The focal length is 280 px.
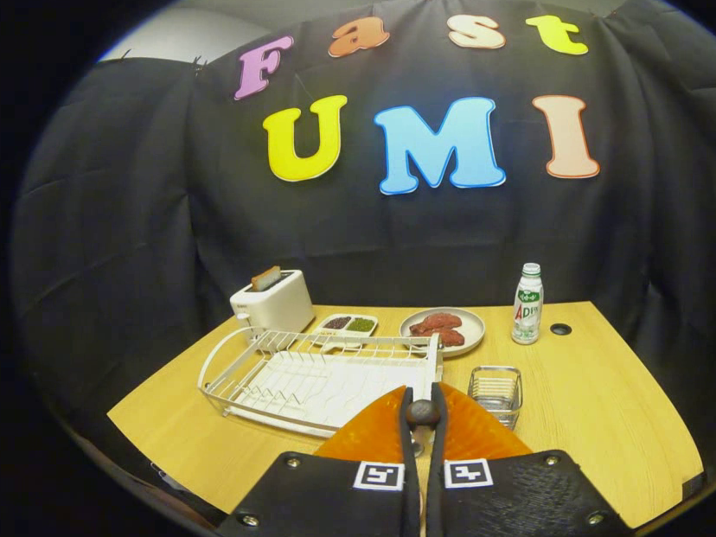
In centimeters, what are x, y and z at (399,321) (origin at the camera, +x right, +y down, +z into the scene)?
(10.8, 16.1, 73.8)

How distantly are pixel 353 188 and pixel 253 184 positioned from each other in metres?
0.375

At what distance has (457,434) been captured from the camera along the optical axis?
0.084 metres

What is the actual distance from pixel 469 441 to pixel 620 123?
965 mm

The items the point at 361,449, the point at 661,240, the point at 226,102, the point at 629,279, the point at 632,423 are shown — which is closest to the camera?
the point at 361,449

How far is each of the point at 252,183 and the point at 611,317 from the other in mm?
1312

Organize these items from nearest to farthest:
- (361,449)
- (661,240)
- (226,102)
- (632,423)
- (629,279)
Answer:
(361,449)
(632,423)
(661,240)
(629,279)
(226,102)

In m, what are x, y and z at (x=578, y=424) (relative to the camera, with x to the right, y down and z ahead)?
(0.309, 0.274, 0.263)

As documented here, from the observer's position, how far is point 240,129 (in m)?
0.859

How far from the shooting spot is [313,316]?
823 millimetres

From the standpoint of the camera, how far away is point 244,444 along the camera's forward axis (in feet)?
1.168

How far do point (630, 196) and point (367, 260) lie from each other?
2.753ft

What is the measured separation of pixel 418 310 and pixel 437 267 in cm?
15.3

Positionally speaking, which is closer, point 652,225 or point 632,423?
point 632,423

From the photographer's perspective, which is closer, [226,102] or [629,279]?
[629,279]

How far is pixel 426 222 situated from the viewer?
2.480 feet

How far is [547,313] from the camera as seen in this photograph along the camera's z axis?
0.629 meters

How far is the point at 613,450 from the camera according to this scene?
179 mm

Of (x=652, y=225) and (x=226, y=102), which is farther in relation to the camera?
(x=226, y=102)

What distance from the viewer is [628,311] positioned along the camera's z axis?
1.945 feet

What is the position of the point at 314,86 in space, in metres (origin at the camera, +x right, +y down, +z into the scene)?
(-0.188, -0.672, 0.736)

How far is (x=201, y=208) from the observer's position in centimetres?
98.5

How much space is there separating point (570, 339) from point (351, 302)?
65.3 cm
